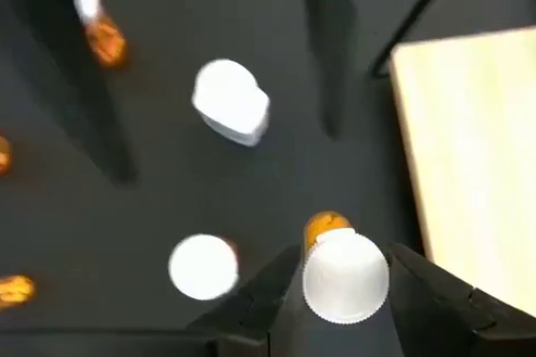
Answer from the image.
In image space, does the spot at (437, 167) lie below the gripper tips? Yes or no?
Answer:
No
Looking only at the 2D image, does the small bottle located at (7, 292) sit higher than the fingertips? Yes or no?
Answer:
No
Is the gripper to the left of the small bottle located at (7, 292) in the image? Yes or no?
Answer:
No
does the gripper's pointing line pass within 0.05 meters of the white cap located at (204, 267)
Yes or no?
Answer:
No
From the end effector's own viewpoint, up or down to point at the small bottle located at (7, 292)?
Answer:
Down
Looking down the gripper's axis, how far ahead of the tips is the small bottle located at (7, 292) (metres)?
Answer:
Around 0.130 meters
